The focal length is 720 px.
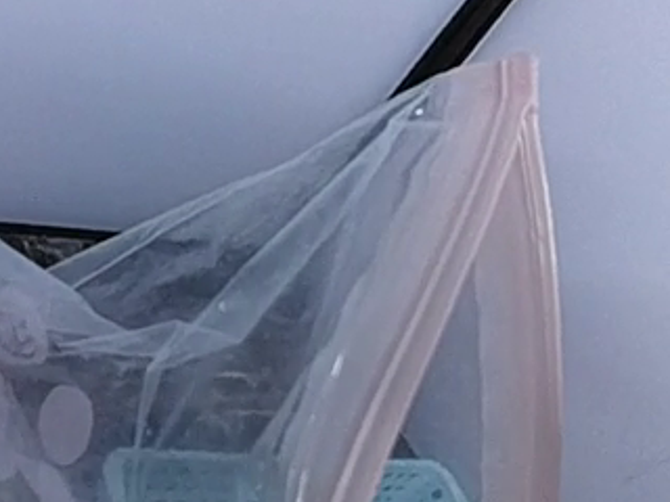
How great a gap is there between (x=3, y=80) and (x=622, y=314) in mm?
584

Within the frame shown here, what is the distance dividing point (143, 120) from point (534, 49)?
414 millimetres

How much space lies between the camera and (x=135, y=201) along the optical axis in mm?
678

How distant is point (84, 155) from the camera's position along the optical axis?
60.0cm

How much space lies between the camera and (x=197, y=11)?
0.566 m

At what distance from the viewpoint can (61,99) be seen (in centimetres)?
54.5

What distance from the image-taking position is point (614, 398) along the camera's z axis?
652mm

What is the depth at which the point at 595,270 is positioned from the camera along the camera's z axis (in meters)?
0.677

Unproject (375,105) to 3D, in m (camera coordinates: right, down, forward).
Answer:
(0.046, -0.163, 0.796)

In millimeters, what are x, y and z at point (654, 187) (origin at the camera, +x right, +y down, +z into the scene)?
(308, -64, 648)

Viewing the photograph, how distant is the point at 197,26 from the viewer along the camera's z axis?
1.895ft

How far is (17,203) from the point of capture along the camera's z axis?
0.588 metres

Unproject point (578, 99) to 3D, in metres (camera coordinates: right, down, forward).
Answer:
(0.251, -0.157, 0.702)

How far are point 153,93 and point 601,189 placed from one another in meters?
0.434

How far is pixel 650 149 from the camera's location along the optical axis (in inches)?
25.70
